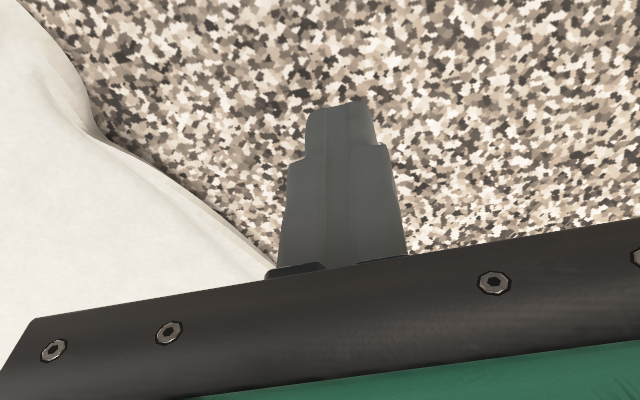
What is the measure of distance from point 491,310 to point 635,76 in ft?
0.852

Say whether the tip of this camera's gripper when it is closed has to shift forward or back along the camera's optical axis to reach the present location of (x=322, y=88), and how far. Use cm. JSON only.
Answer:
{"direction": "forward", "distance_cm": 10.9}

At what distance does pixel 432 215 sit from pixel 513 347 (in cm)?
26.8

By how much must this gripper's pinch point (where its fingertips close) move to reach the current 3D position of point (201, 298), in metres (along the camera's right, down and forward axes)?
(-0.027, 0.039, -0.080)

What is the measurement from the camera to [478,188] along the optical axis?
311 millimetres

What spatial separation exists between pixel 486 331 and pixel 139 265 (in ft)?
1.083

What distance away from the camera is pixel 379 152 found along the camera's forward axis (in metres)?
0.128

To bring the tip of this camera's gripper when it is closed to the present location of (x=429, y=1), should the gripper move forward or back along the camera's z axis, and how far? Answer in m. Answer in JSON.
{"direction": "forward", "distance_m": 0.080}

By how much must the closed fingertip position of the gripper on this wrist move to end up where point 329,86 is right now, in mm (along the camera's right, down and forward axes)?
(-2, -40, 108)

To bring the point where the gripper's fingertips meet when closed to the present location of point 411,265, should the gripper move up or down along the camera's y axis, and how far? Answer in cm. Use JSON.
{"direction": "down", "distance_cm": 3.3}

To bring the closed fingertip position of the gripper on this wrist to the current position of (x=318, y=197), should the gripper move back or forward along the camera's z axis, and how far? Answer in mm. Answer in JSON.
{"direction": "back", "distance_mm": 44}

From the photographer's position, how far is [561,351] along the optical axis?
0.061m

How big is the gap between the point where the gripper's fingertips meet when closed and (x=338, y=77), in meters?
0.114

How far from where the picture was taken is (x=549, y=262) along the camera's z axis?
7.1 centimetres

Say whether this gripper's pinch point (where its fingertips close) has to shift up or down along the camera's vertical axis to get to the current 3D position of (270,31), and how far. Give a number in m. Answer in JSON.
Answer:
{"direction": "up", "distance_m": 0.064}

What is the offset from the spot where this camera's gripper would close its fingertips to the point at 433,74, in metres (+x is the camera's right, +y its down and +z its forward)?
(0.054, -0.045, 0.103)

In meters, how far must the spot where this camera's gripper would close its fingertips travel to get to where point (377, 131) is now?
0.129

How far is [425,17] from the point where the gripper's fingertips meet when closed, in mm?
119

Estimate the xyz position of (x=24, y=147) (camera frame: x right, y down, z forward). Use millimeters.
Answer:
(-178, -32, 297)

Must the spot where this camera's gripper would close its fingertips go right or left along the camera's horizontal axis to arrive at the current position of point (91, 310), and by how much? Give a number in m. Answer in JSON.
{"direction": "left", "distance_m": 0.048}
